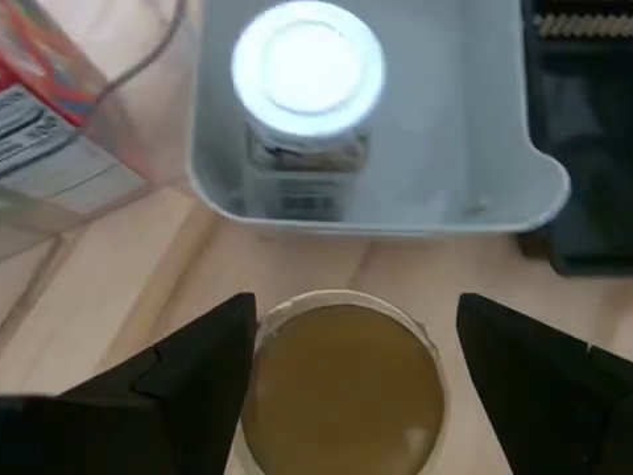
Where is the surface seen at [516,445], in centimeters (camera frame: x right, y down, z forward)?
(3.9, 4.0, 8.1)

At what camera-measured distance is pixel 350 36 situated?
0.129 meters

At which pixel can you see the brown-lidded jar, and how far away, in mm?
(346, 389), 110 mm

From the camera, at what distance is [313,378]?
0.362ft

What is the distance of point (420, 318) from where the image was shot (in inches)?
8.81

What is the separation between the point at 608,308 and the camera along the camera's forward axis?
0.750 feet

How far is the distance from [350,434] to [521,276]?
162 mm

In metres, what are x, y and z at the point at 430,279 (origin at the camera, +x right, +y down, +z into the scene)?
(0.061, 0.022, 0.227)

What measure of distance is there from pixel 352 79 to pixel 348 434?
99 millimetres

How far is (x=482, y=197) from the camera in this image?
215mm

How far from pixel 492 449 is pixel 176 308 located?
17.7cm

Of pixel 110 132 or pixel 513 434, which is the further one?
pixel 110 132

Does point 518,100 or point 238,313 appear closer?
point 238,313

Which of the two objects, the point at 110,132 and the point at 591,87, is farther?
the point at 591,87

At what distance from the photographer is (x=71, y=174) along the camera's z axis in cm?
16.9

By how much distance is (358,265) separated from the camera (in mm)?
227

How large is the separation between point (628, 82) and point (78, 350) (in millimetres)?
342

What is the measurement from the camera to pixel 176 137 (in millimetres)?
237
